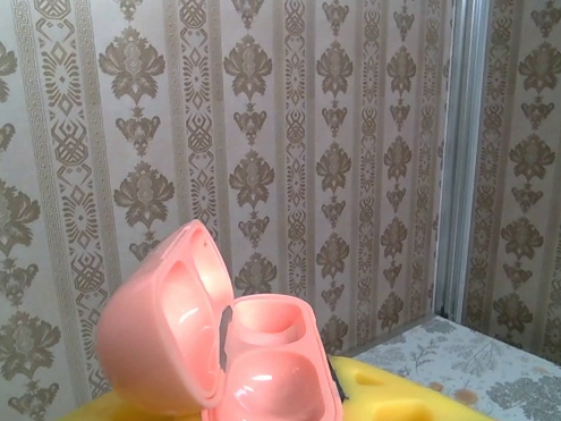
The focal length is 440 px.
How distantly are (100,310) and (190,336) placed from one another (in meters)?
0.453

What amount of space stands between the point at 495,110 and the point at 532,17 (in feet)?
0.468

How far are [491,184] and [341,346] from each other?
378 millimetres

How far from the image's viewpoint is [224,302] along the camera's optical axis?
0.329ft

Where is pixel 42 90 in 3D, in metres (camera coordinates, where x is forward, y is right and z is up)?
(0.403, -0.222, 0.112)

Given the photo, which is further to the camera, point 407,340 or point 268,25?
point 407,340

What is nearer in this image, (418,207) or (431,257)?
(418,207)

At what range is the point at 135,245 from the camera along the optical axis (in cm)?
48.4

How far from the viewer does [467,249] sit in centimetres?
82.4

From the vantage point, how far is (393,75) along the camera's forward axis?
68.3 centimetres

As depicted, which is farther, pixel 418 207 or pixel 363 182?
pixel 418 207

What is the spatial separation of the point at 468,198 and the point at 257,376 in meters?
0.802

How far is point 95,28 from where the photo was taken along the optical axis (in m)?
0.421

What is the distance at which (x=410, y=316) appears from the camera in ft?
2.719

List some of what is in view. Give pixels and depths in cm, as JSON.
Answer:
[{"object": "pink charging case", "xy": [270, 384], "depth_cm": 7.4}]

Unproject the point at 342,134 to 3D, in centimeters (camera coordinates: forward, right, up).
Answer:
(64.2, 8.9, 10.9)

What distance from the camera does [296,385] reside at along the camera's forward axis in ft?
0.242

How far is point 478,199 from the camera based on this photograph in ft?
2.612
